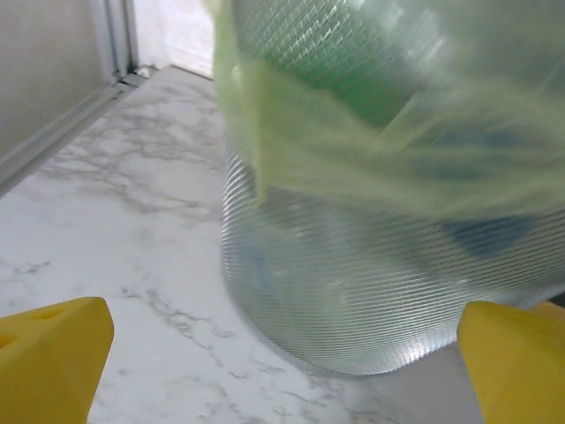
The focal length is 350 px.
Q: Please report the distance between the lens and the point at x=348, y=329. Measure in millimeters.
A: 178
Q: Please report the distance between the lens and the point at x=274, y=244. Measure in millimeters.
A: 168
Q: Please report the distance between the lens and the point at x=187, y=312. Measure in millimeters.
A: 272
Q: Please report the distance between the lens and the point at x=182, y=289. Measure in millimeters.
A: 283
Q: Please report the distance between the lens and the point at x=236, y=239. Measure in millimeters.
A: 208
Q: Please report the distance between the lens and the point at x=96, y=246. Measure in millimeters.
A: 293
